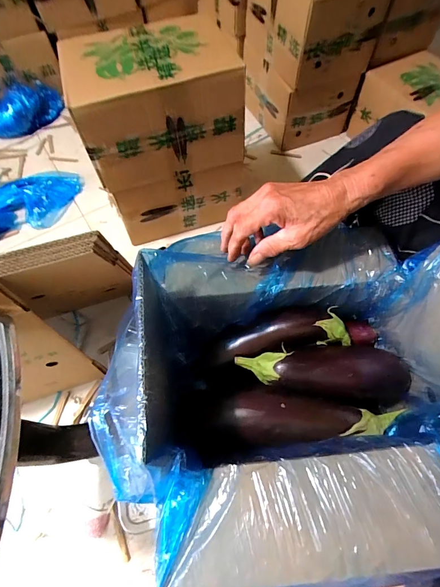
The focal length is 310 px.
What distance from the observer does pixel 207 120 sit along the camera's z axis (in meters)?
0.56

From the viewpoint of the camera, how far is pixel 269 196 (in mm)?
315

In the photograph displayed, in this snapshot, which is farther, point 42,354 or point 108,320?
point 108,320

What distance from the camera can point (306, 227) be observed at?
1.038 feet

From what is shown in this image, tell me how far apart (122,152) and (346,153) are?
1.240 feet

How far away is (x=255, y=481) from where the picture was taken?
0.899 feet

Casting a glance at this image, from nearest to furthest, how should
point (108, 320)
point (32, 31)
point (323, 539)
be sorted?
point (323, 539)
point (108, 320)
point (32, 31)

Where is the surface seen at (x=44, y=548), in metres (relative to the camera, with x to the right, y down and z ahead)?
(-0.281, 0.408, 0.505)

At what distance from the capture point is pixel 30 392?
0.56 metres

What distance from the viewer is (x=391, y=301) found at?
38.3 centimetres

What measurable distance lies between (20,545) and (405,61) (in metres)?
1.34

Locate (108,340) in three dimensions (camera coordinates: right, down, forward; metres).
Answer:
(-0.240, 0.101, 0.673)

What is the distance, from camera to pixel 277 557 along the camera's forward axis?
0.805ft

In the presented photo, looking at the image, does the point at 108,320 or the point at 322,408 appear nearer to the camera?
the point at 322,408

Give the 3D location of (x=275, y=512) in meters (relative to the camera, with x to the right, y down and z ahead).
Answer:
(0.046, 0.183, 0.262)

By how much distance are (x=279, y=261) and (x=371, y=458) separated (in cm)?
21.6

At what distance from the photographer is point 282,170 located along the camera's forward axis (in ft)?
3.12

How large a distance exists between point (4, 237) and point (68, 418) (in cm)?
49.7

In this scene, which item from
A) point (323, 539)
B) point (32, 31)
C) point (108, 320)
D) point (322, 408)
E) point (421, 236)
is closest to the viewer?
point (323, 539)

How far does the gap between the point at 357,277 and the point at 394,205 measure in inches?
4.21

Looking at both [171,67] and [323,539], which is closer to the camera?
[323,539]

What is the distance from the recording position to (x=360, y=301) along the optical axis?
387mm

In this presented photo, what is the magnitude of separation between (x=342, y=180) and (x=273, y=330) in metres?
0.19
